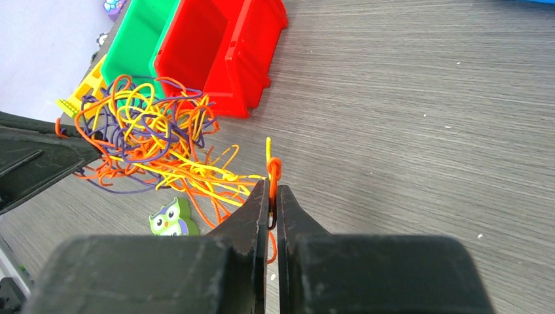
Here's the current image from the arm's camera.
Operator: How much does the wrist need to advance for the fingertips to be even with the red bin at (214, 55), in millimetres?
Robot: 291 mm
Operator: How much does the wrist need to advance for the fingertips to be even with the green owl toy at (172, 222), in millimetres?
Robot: 65 mm
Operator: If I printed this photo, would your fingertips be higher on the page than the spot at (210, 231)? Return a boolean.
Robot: true
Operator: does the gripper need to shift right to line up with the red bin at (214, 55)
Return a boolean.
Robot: false
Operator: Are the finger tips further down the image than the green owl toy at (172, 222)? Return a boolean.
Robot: false
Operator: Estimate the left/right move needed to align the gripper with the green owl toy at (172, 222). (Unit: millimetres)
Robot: left 119 mm
